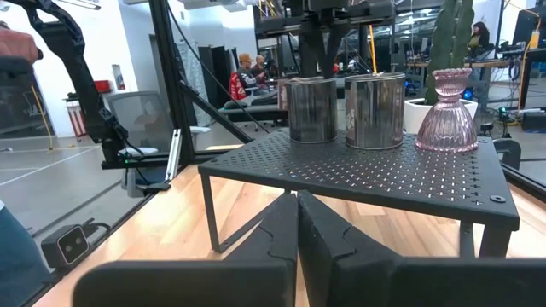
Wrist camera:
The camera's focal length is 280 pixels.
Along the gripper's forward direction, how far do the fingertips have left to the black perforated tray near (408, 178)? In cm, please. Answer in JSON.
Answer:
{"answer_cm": 14.5}
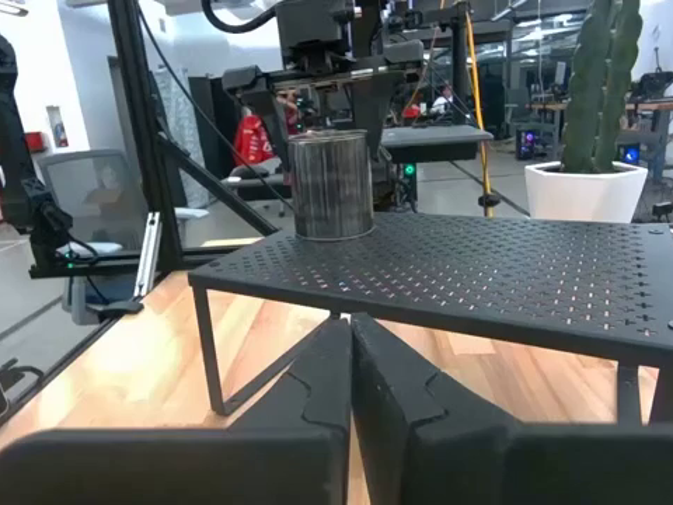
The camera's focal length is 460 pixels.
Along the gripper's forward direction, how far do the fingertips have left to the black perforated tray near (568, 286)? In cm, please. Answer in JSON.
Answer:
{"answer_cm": 14.9}
